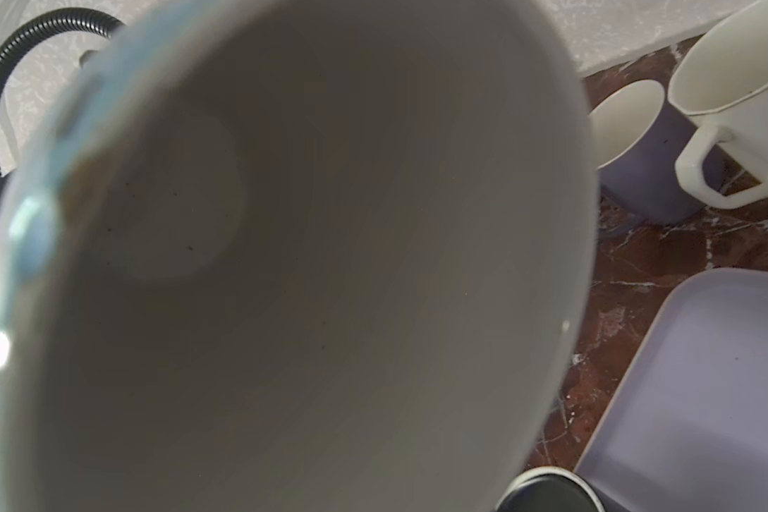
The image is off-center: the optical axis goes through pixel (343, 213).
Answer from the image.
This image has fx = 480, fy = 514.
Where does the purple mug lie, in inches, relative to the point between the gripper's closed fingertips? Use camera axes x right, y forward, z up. 9.3, 10.8, 4.1
